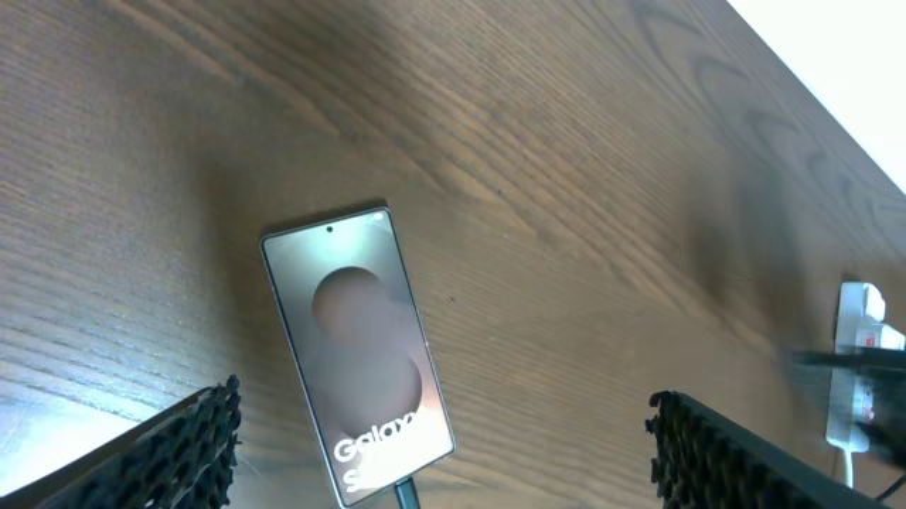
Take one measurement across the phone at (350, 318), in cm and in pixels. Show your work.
Physical size ≈ 16.0 cm
Edge pixels: (323, 223), (396, 481)
Size in pixels = √((396 - 323)² + (481 - 223)²) = 268 px
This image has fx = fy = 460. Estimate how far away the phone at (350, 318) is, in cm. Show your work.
Distance from the camera = focal length · physical size / size in pixels = 460 · 16.0 / 268 = 27.5 cm
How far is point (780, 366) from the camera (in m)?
0.518
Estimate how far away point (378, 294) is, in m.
0.276
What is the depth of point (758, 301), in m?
0.502
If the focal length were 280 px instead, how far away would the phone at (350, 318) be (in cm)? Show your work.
Distance from the camera = focal length · physical size / size in pixels = 280 · 16.0 / 268 = 16.7 cm
